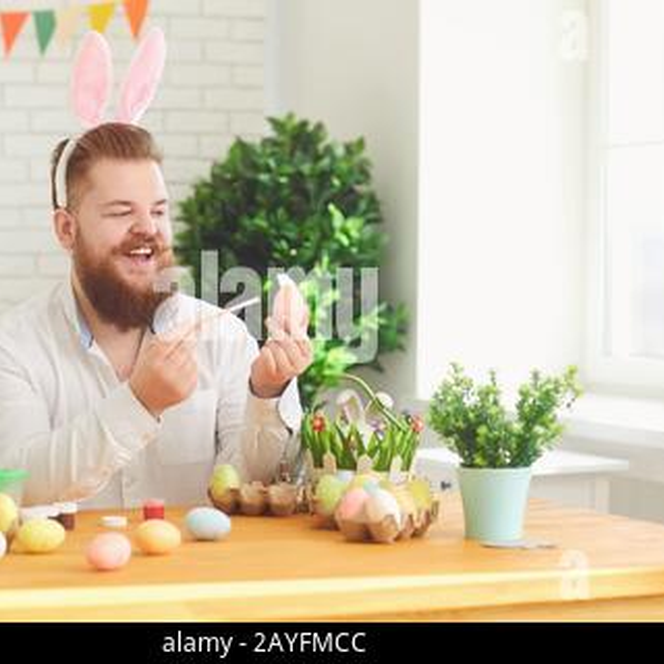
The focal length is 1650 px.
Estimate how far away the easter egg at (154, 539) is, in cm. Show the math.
Edge pixels: (133, 537), (181, 537)
Physical size ≈ 6.5 cm
Size in pixels = 181 - 133 = 48 px
Depth = focal length · physical size / size in pixels = 1650 · 6.5 / 48 = 223.4 cm
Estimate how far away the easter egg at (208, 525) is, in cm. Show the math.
Edge pixels: (184, 523), (231, 523)
Physical size ≈ 6.5 cm
Size in pixels = 231 - 184 = 47 px
Depth = focal length · physical size / size in pixels = 1650 · 6.5 / 47 = 228.2 cm
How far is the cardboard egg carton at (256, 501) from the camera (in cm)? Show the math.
Edge pixels: (208, 497), (304, 497)
Physical size ≈ 14.9 cm
Size in pixels = 304 - 208 = 96 px
Depth = focal length · physical size / size in pixels = 1650 · 14.9 / 96 = 256.1 cm
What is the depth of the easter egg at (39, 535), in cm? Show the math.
Edge pixels: (13, 536), (65, 536)
Physical size ≈ 6.9 cm
Size in pixels = 65 - 13 = 52 px
Depth = focal length · physical size / size in pixels = 1650 · 6.9 / 52 = 218.9 cm
